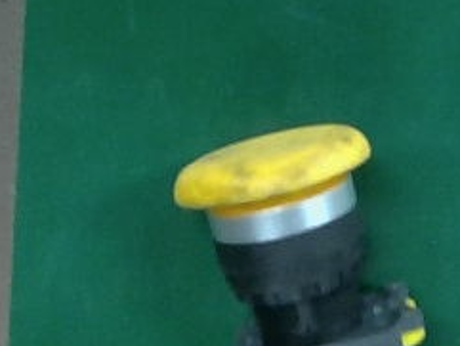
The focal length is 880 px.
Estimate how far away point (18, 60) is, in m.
0.252
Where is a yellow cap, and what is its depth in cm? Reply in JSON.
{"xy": [275, 169], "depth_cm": 16.1}
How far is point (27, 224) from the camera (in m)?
0.179
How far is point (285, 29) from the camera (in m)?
0.182
